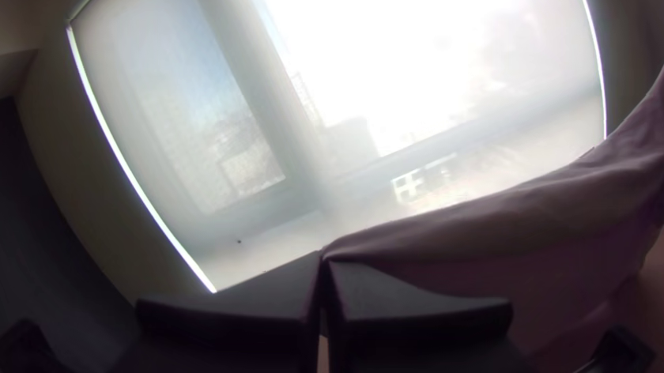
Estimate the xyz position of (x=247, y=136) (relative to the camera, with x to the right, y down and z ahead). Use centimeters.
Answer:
(-25.2, -15.0, 77.5)

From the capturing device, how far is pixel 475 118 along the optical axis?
0.79 m

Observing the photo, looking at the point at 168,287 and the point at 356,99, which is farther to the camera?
the point at 168,287

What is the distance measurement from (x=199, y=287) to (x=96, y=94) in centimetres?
87.8

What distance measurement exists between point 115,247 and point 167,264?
29.1 cm

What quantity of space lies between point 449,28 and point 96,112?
1257mm

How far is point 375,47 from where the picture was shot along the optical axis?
2.311 ft

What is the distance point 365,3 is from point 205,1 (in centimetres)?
47.9

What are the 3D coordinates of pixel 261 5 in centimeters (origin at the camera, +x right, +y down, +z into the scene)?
(-19.8, -52.2, 64.0)

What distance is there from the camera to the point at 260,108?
75.0 centimetres

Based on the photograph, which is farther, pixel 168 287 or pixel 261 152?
pixel 168 287

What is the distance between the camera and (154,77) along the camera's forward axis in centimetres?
69.3

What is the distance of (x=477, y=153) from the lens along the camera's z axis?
0.83 meters

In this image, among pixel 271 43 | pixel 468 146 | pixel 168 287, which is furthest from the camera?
pixel 168 287

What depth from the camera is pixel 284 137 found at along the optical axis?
782mm

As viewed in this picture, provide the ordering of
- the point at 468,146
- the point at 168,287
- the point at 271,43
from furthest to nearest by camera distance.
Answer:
the point at 168,287, the point at 468,146, the point at 271,43

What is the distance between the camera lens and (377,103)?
0.76 meters

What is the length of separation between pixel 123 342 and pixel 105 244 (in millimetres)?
487

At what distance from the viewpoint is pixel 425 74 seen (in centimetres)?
73.6

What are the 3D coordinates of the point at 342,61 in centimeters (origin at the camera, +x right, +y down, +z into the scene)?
(3.2, -35.4, 71.4)

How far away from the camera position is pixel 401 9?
2.171 feet

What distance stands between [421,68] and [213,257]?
956mm
